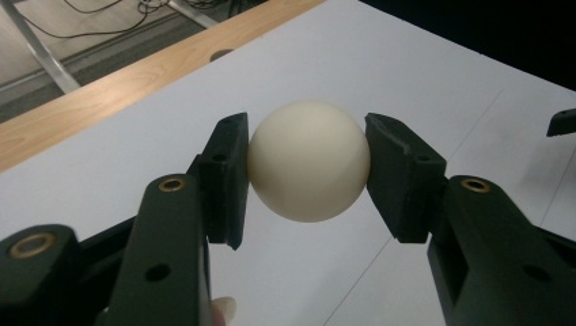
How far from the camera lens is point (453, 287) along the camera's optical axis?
0.226ft

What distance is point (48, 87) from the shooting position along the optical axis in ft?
4.501

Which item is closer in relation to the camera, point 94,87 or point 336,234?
point 336,234

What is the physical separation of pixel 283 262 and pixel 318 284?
32mm

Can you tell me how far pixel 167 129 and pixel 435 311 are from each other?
0.295 m

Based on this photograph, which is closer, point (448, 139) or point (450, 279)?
point (450, 279)

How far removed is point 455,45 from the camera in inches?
17.34

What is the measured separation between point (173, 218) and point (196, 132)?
26.2 cm

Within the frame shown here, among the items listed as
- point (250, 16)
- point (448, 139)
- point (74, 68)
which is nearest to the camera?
point (448, 139)

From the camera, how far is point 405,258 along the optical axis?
0.790ft

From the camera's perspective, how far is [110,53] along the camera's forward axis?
1545mm

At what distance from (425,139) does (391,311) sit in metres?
0.187

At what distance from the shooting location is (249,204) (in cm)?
26.4

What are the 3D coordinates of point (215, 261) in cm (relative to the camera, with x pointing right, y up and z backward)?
(-5.7, -7.8, -23.2)

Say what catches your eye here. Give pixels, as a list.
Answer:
- smooth ball [309, 160]

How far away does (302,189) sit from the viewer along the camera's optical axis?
0.094m

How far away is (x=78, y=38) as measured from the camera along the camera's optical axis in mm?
1614

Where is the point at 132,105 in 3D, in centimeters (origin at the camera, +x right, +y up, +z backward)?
(-17.8, 6.6, -33.6)
